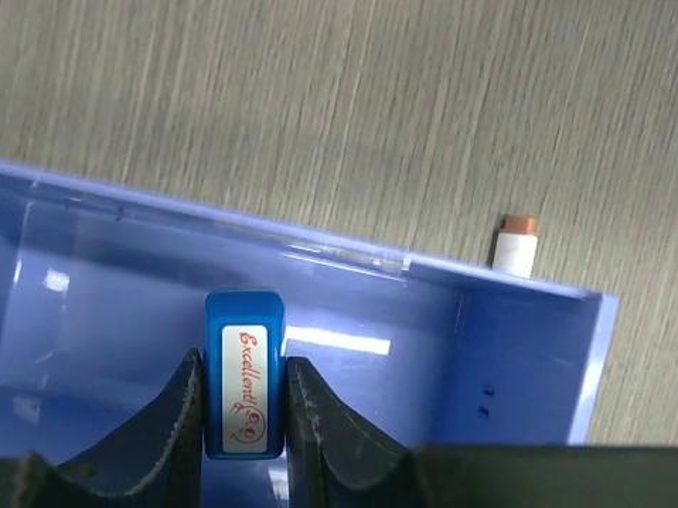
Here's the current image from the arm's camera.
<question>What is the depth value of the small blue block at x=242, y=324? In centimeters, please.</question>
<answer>12.6 cm.</answer>
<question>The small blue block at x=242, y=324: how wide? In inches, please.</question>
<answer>It measures about 0.7 in.</answer>
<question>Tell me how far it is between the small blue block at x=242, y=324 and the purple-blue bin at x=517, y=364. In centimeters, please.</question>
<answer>It's about 8.5 cm.</answer>
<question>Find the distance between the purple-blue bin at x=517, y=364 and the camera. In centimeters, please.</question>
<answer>About 15.9 cm from the camera.</answer>
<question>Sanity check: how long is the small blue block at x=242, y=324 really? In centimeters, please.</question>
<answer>Maybe 3.9 cm.</answer>
